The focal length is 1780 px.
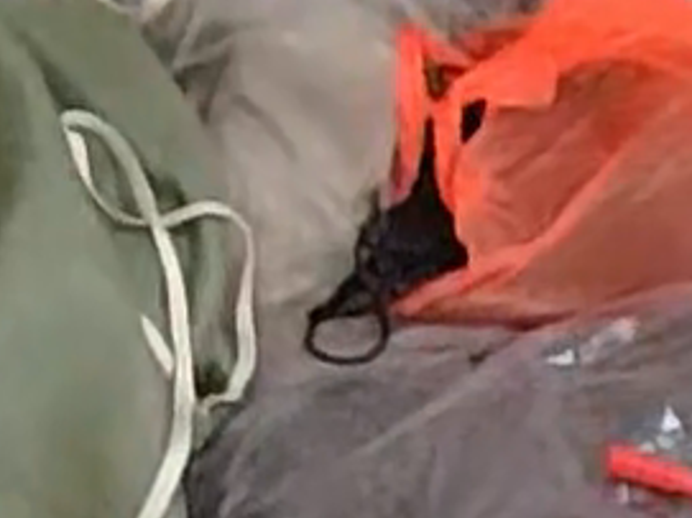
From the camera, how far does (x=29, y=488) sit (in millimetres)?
759

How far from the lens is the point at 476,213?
0.906m

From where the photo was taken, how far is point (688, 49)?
37.66 inches

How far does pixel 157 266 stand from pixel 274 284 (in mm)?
70

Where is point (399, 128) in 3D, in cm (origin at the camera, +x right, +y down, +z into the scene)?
(2.8, -6.7, 92.5)

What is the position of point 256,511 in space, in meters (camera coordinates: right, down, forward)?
(-0.038, 0.106, 0.749)

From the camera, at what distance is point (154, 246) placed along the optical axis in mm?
846

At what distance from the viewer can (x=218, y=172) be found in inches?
35.51

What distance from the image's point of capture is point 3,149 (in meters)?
0.859

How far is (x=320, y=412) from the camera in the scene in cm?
81.7

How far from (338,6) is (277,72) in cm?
5.6

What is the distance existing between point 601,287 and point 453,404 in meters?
0.126

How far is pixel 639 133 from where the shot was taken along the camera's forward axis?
0.924 m

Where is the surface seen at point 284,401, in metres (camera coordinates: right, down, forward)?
(-0.029, 0.066, 0.830)

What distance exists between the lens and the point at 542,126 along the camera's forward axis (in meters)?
0.928

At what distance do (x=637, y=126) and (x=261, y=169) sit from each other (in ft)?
0.638

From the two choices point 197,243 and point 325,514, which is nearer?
point 325,514

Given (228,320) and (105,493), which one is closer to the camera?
(105,493)

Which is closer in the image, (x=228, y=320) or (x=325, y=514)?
(x=325, y=514)

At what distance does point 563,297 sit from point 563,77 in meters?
0.124

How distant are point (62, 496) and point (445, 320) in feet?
0.728
